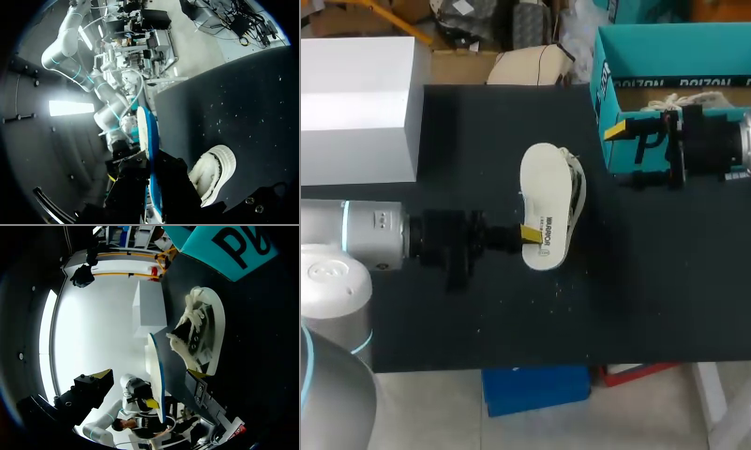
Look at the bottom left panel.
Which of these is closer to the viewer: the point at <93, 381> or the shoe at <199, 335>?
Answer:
The point at <93, 381>.
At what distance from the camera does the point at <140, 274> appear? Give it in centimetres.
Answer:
About 132.4 centimetres.
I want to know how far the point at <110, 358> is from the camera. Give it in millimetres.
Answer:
About 1446 millimetres.
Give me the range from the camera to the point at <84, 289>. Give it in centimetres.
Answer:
About 149.9 centimetres.
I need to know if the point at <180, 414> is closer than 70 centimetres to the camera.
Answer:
No.
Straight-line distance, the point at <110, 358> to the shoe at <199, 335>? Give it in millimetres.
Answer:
About 1492 millimetres.
